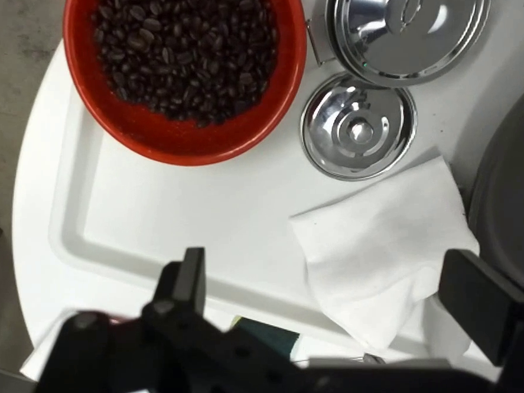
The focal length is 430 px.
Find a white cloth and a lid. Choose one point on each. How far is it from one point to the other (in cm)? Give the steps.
White cloth: at (377, 238), depth ≈ 35.8 cm
Lid: at (358, 123), depth ≈ 34.2 cm
Difference across the image ≈ 9.4 cm
Depth difference = 35.8 - 34.2 = 1.6 cm
Straight-line distance = √(difference across the image² + depth difference²) = √(9.4² + 1.6²) = 9.5 cm
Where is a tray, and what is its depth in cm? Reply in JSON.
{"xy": [140, 208], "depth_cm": 39.9}
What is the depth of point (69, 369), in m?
0.092
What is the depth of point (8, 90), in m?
1.113
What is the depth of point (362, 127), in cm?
34.3
